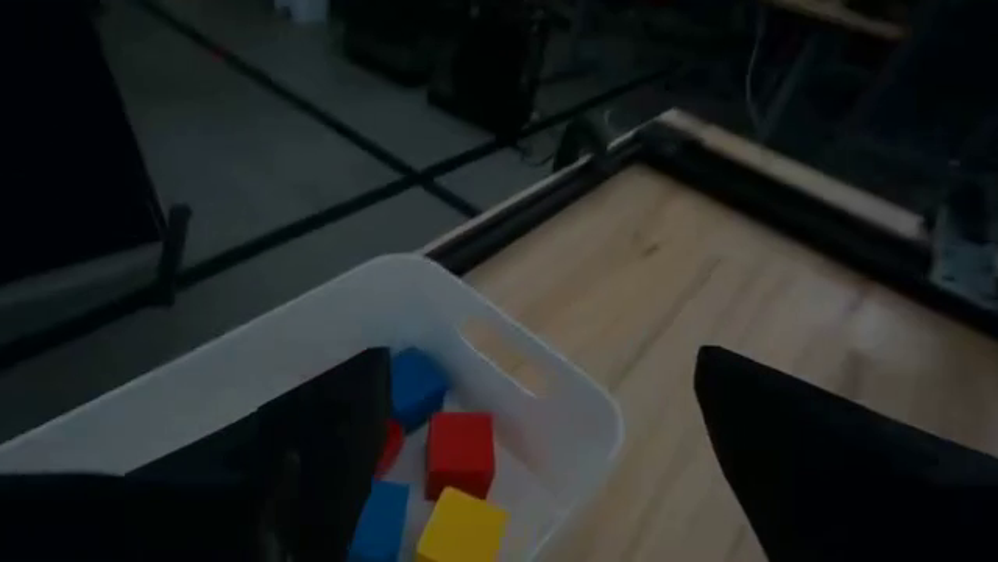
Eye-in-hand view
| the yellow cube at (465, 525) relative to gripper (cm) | 3 left, 10 down, 6 forward |
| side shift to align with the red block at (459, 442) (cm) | 3 left |
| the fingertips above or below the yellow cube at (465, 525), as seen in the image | above |
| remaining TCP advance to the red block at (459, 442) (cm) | 10 |
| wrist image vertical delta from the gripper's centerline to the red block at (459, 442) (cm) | 9 down |
